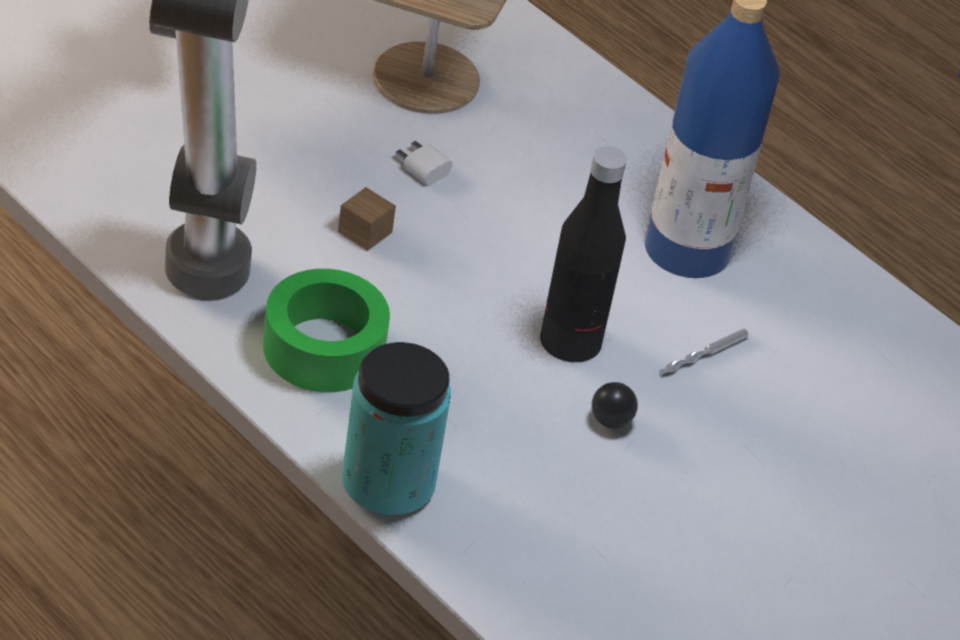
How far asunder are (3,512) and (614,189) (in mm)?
1176

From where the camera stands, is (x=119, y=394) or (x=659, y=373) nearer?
(x=659, y=373)

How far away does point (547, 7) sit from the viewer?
3.913 meters

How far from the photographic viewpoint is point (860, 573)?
84.99 inches

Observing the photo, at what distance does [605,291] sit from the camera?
2.244 m

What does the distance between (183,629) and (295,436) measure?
2.695 ft

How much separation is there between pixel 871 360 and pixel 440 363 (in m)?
0.495

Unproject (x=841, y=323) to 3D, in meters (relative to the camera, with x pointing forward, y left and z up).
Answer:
(2.386, -0.354, -0.003)

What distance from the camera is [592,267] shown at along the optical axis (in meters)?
2.215

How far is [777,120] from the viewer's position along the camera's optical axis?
148.87 inches

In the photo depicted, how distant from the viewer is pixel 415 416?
2052 millimetres

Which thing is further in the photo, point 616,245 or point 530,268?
point 530,268

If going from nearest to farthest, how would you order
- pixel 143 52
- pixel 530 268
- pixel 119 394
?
pixel 530 268, pixel 143 52, pixel 119 394

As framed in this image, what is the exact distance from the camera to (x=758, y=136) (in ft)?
7.537

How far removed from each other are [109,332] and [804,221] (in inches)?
45.38

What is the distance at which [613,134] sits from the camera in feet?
8.359

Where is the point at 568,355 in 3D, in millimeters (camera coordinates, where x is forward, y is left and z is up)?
(2295, -83, -33)
